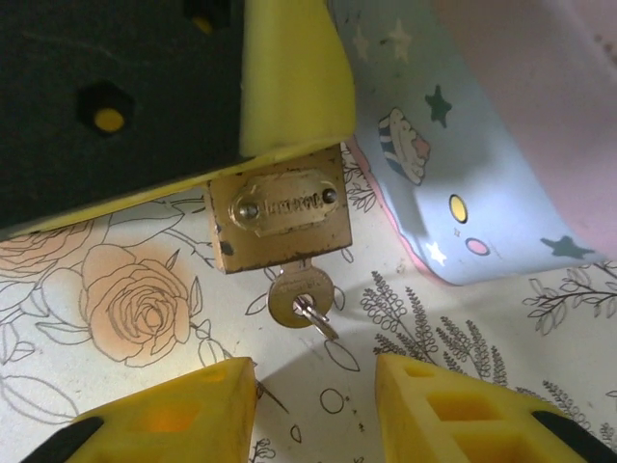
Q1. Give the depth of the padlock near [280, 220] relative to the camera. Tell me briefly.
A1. Measured from the camera, the padlock near [280, 220] is 7.4cm away.

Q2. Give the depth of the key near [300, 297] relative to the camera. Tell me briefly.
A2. Measured from the camera, the key near [300, 297] is 9.6cm away.

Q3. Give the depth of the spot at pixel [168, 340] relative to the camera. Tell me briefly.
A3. Measured from the camera, the spot at pixel [168, 340] is 9.6cm away.

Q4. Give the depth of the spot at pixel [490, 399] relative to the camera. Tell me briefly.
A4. Measured from the camera, the spot at pixel [490, 399] is 6.8cm away.

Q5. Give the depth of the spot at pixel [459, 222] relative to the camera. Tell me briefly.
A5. Measured from the camera, the spot at pixel [459, 222] is 7.9cm away.

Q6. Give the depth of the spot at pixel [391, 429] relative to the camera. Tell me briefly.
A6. Measured from the camera, the spot at pixel [391, 429] is 7.9cm away.

